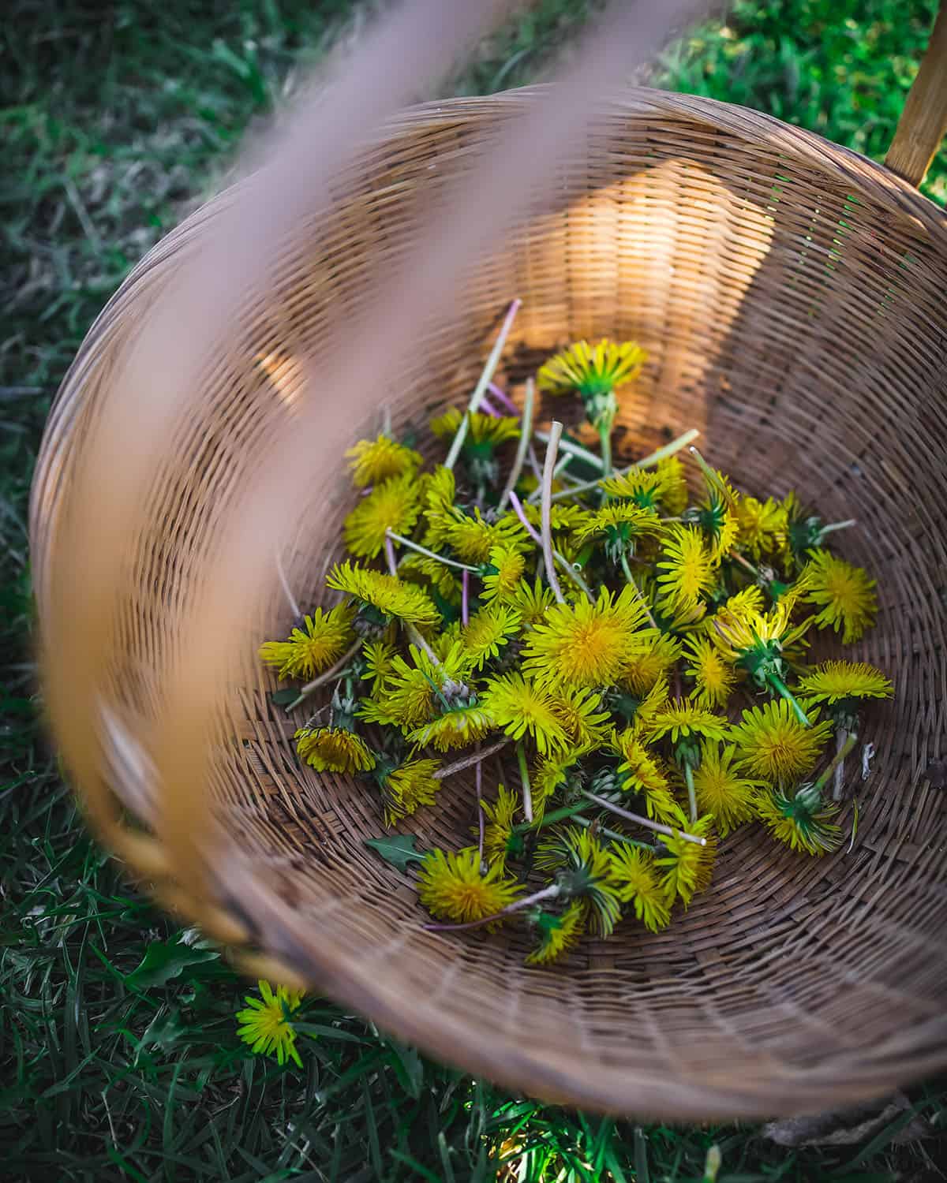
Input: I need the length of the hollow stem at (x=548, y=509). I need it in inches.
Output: 2.4 inches
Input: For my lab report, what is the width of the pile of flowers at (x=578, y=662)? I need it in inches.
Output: 7.4 inches
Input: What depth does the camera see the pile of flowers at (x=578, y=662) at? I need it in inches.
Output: 17.5 inches
